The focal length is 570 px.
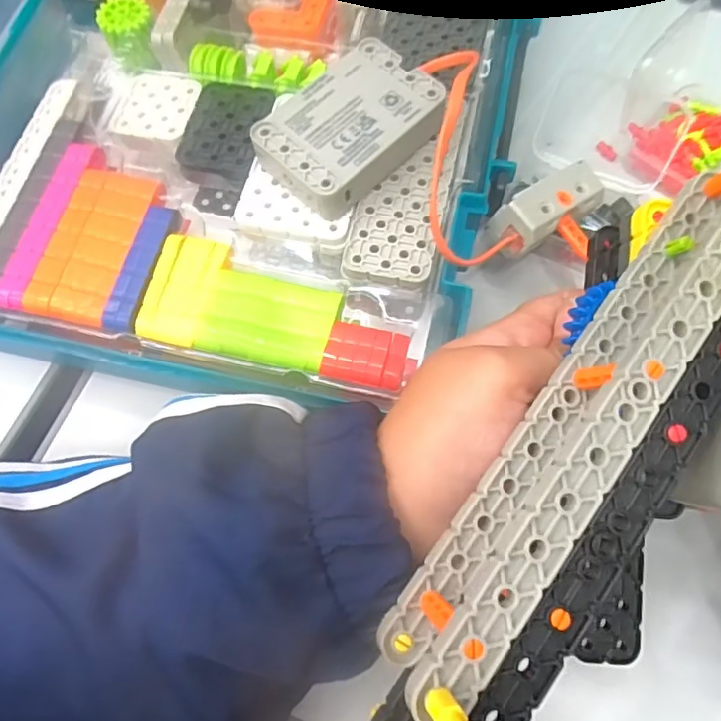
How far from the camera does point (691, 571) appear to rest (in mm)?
228

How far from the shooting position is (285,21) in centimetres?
29.5

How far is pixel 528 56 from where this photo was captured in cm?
32.7

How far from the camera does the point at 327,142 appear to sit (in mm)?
240

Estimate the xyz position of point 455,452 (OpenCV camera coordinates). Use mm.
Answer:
(28, 27, 166)

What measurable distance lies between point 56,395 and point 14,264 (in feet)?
0.205

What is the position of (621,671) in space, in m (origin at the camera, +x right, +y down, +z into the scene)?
(0.098, 0.117, 0.214)

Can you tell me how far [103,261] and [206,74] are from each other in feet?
0.376

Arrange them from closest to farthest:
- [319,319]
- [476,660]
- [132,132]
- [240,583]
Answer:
1. [476,660]
2. [240,583]
3. [319,319]
4. [132,132]

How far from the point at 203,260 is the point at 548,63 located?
0.232 metres

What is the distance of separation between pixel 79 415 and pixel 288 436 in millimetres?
135

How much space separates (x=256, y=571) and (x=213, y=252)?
139 millimetres

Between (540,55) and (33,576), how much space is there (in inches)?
13.79

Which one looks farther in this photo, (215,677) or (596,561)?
(215,677)

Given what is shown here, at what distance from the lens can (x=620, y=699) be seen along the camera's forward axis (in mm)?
211

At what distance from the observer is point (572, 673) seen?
0.703 ft

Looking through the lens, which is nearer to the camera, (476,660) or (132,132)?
(476,660)

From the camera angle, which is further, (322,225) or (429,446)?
(322,225)

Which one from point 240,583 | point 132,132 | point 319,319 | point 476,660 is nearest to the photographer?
point 476,660

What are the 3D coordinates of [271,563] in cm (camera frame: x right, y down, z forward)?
(-2.5, 5.8, 16.2)

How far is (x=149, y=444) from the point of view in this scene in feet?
0.613

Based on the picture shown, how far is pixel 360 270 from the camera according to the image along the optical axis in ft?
0.785

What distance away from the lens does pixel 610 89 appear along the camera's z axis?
31.9 centimetres
